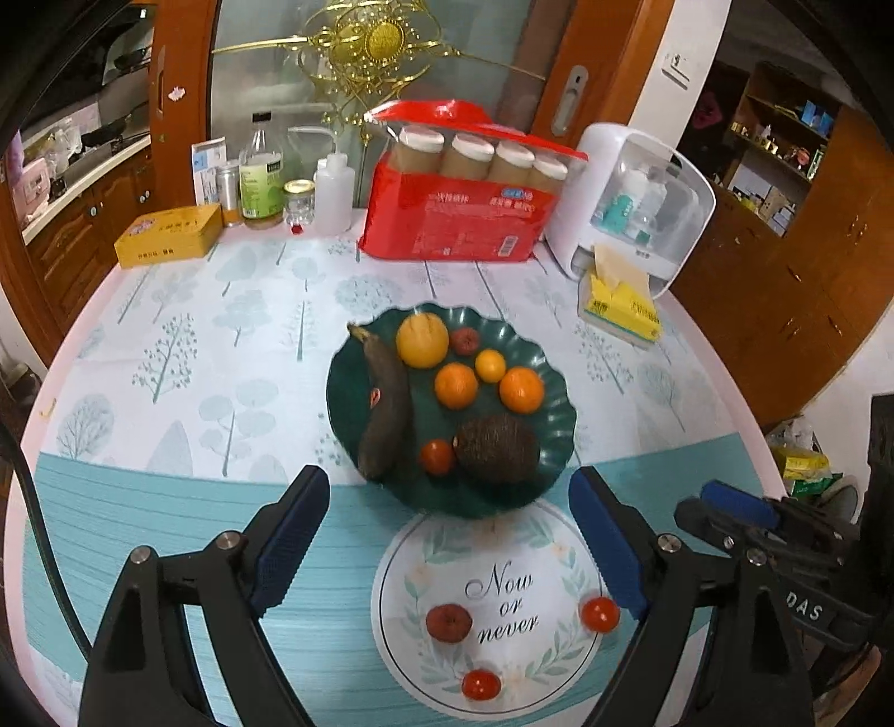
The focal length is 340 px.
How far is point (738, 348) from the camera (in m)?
1.472
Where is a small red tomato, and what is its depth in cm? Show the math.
Location: (437, 456)
Opposite edges: (437, 439), (437, 476)
Size in pixels = 476 − 439 = 37 px
Actual size ≈ 3.0 cm
Depth = focal length × actual size ÷ size in pixels = 340 × 3.0 ÷ 37 = 27.6 cm
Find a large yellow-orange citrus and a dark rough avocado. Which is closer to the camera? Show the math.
Large yellow-orange citrus: pixel (422, 340), depth ≈ 32.1 cm
Dark rough avocado: pixel (498, 448), depth ≈ 25.4 cm
Comparison: 25.4 < 32.1
Answer: dark rough avocado
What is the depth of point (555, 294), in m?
0.521
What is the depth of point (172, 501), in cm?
20.8
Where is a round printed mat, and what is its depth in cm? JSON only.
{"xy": [492, 610], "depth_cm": 22.3}
